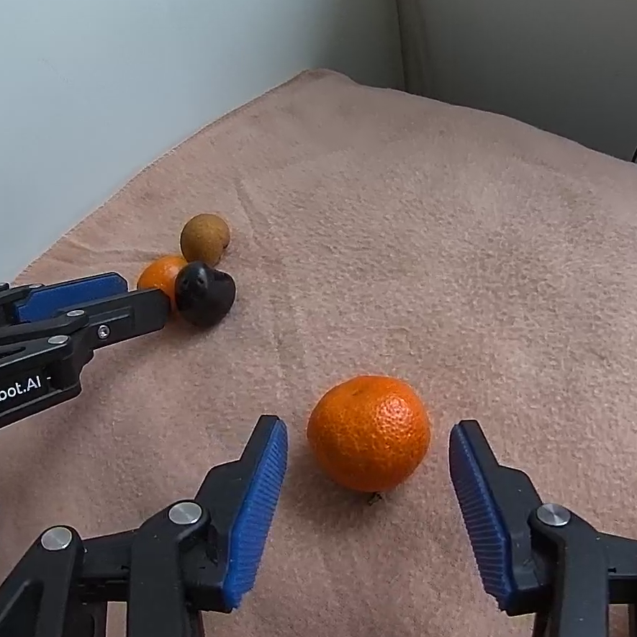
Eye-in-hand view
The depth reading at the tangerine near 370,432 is 121 mm.
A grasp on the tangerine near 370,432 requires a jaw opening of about 36 mm.
